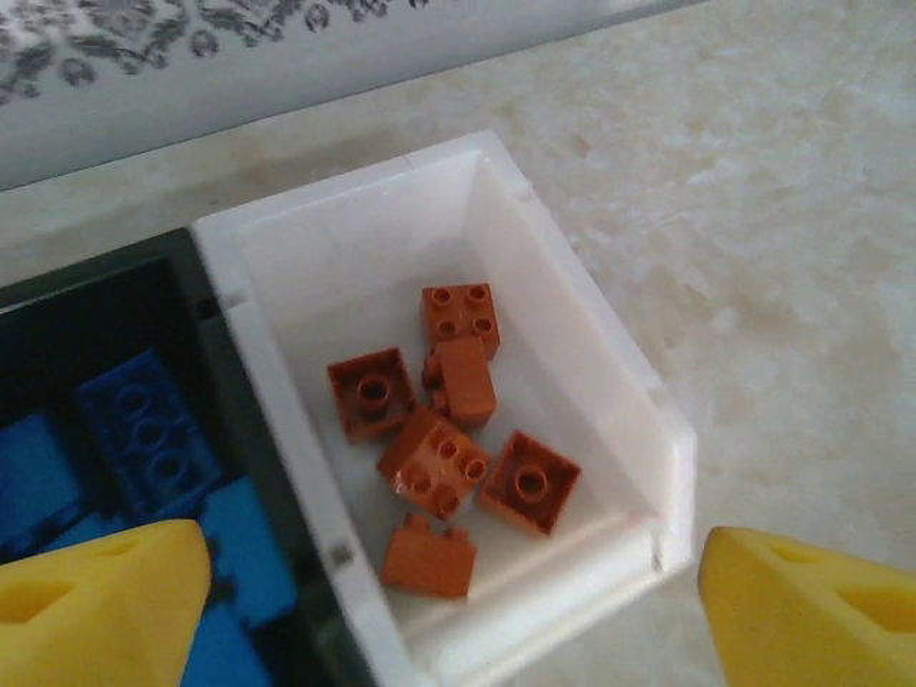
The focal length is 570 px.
### Making a two-panel strip of the blue brick located at column 161, row 458 and the orange-brown brick located at column 431, row 464 arranged as they are in the photo, which panel goes on the left, the blue brick located at column 161, row 458 or the orange-brown brick located at column 431, row 464?
the blue brick

### If the blue brick located at column 161, row 458 were nudged slightly to the left from the camera's view, would the blue brick located at column 161, row 458 and the orange-brown brick located at column 431, row 464 end up closer together or further apart?
further apart

